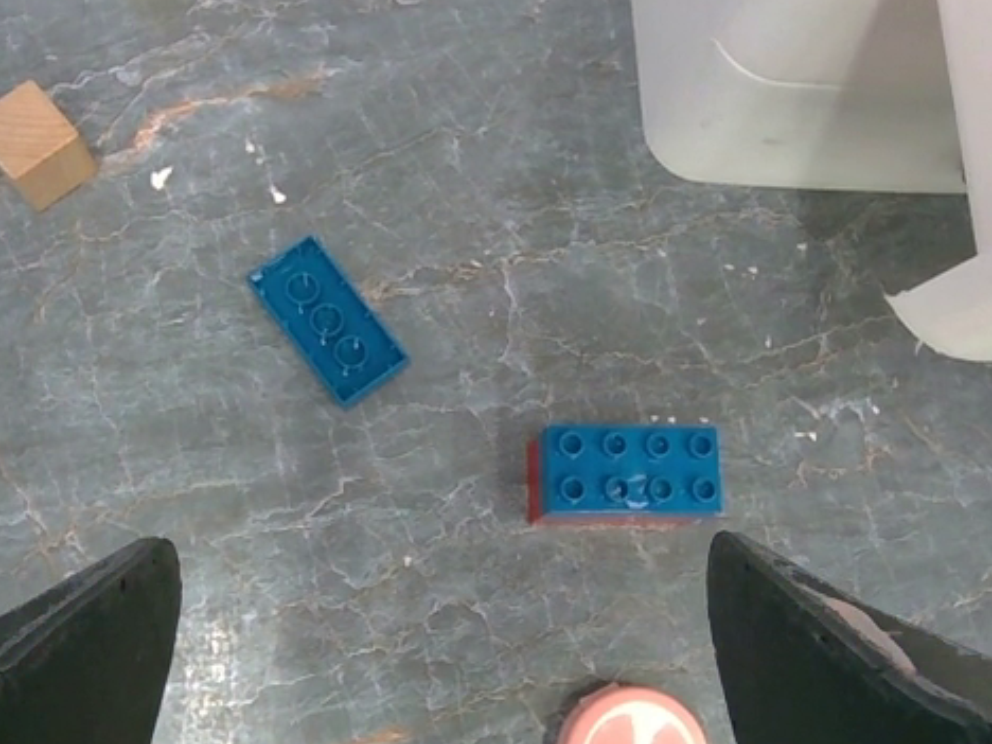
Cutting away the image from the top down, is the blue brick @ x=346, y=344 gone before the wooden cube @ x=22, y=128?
No
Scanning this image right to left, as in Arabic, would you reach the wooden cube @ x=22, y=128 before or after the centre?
After
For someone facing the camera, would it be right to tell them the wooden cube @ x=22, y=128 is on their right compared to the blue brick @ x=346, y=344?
Yes
